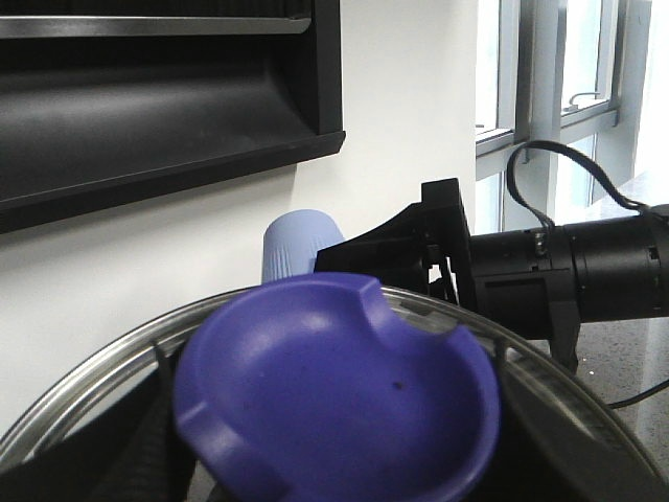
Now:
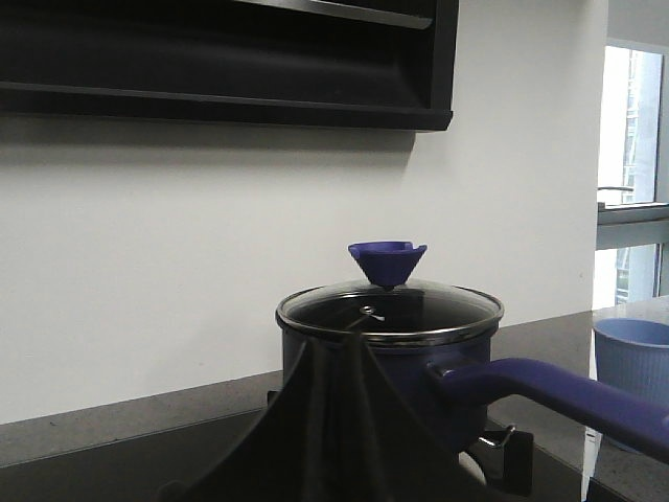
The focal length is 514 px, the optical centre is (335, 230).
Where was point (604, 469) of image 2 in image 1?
out of view
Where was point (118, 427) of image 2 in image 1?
out of view
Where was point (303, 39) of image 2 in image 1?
[139, 63]
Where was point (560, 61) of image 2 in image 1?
[439, 34]
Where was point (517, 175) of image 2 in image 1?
[405, 169]
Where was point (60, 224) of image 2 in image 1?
out of view
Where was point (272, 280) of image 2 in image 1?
hidden
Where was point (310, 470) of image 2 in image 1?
on the gripper
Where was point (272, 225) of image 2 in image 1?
[137, 312]
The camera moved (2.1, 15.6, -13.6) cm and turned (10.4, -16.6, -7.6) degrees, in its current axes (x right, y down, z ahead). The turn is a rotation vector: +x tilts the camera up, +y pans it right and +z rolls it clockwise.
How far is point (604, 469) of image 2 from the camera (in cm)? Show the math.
Same point in image 1: out of view, so can't triangulate
Estimated depth ≈ 44.6 cm
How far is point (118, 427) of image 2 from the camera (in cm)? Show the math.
Same point in image 1: out of view, so can't triangulate
Estimated depth ≈ 51.4 cm
